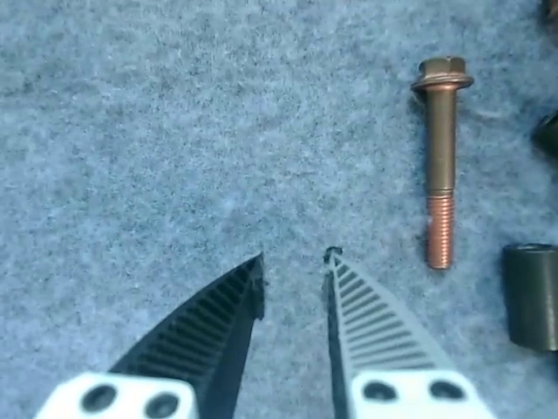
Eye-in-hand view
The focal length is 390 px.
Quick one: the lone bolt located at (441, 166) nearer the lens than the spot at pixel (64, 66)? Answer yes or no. yes
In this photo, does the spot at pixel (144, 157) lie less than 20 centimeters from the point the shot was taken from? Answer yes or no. yes
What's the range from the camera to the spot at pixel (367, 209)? around 15.4 centimeters
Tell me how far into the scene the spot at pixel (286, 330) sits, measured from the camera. around 15.9 centimeters
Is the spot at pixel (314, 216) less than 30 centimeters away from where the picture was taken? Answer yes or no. yes
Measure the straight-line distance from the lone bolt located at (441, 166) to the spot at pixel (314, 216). around 5.1 centimeters
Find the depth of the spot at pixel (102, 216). around 16.8 centimeters
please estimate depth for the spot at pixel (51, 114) around 17.0 centimeters
